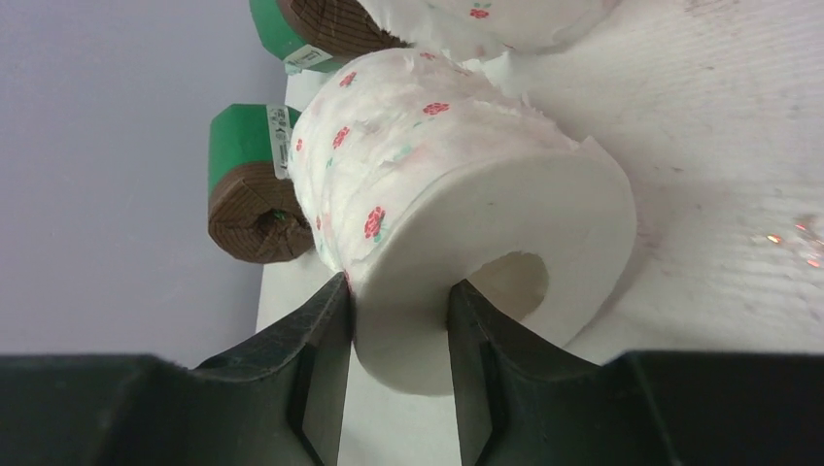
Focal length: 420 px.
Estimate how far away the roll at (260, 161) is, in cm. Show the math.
True span ≈ 14.9 cm
Opposite edges: (260, 105), (260, 262)
Span in pixels = 262 - 105 = 157 px
Distance from the camera = focal length × true span / span in pixels = 420 × 14.9 / 157 = 39.9 cm
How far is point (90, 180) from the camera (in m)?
0.47
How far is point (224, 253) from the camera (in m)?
0.56
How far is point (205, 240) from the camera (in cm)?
54.6
